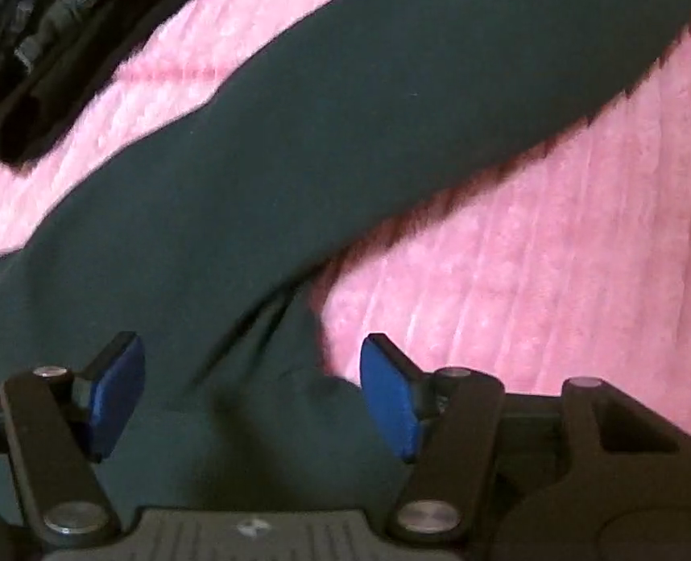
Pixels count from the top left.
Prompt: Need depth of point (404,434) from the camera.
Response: 4.2 inches

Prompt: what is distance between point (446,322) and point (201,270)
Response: 3.3 inches

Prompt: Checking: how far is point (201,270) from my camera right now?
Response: 7.9 inches

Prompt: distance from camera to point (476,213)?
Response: 7.9 inches

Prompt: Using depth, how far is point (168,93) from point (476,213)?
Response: 5.5 inches

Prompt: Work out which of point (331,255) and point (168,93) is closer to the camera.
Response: point (331,255)

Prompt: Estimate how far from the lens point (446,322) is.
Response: 7.6 inches

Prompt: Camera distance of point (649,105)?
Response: 7.8 inches

